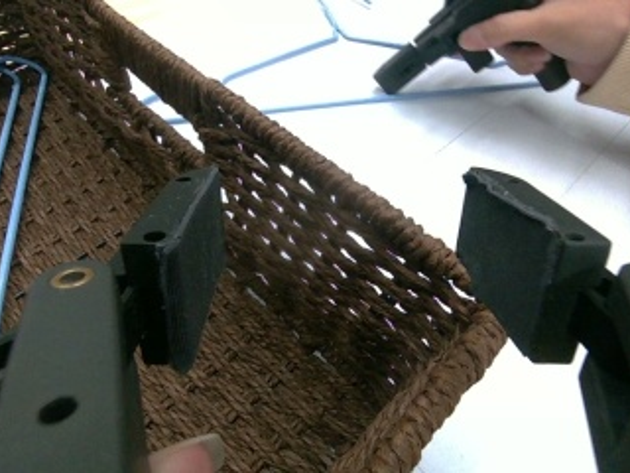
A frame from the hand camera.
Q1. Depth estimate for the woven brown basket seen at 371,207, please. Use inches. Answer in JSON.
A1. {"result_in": 5.6}

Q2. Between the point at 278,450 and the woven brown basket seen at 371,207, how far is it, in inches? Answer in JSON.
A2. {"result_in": 5.0}

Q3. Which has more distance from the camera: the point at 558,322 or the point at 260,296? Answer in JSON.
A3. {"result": "point at 260,296"}

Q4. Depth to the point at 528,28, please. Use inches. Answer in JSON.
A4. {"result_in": 11.6}

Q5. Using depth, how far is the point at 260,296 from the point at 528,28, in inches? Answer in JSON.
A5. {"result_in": 10.2}

